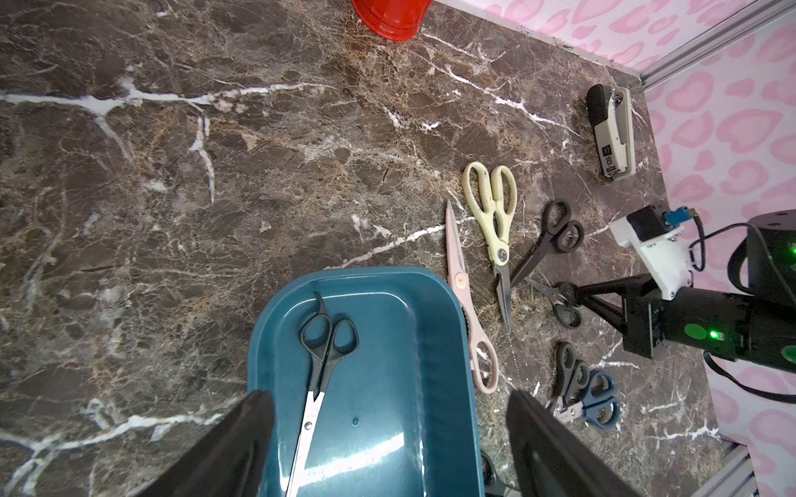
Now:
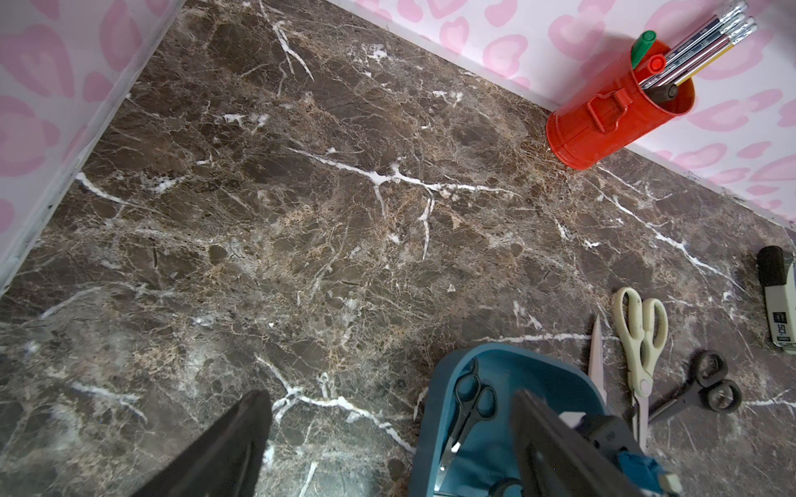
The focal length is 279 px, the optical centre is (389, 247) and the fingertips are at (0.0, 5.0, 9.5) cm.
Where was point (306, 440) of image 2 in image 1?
[91, 492]
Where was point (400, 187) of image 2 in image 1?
[145, 111]
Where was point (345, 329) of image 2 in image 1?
[110, 332]
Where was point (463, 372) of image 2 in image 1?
[306, 317]
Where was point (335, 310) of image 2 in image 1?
[83, 312]
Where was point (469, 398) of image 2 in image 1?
[323, 341]
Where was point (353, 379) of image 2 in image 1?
[146, 387]
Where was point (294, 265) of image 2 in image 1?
out of view
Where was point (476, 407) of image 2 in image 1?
[333, 347]
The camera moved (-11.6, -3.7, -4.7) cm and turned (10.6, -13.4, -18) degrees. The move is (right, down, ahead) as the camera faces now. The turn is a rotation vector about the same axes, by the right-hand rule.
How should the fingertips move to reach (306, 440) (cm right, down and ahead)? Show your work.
In image 1: (91, 492)
Lens distortion: small
Corrected for the turn = (91, 492) rotated by (-10.6, 13.4, 18) degrees = (117, 433)
Parallax in x = 117 − 306 = -189 px
Pixels from centre = 117 − 389 = -272 px
Depth = (focal length × move right − pixels from centre × move ahead) / parallax = (279 × (-11.6) − (-272) × (-4.7)) / (-189) = (-3236.4 − 1278.4) / (-189) = -4514.8 / (-189) = 23.9 cm
Right of the camera ≈ -7.1 cm
Down from the camera ≈ 15.5 cm
From the fingertips = (right, down, depth) − fingertips = (-7.1, 15.5, 23.9) − (0.0, 5.0, 9.5) = (-7.1, 10.5, 14.4) cm
Would closing now pinch that exact spot? no
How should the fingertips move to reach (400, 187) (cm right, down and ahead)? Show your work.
In image 1: (145, 111)
Lens distortion: small
Corrected for the turn = (145, 111) rotated by (-10.6, 13.4, 18) degrees = (288, 138)
Parallax in x = 288 − 400 = -112 px
Pixels from centre = 288 − 389 = -101 px
Depth = (focal length × move right − pixels from centre × move ahead) / parallax = (279 × (-11.6) − (-101) × (-4.7)) / (-112) = (-3236.4 − 474.7) / (-112) = -3711.1 / (-112) = 33.1 cm
Right of the camera ≈ 1.4 cm
Down from the camera ≈ -6.7 cm
From the fingertips = (right, down, depth) − fingertips = (1.4, -6.7, 33.1) − (0.0, 5.0, 9.5) = (1.4, -11.7, 23.6) cm
Would closing now pinch that exact spot? no
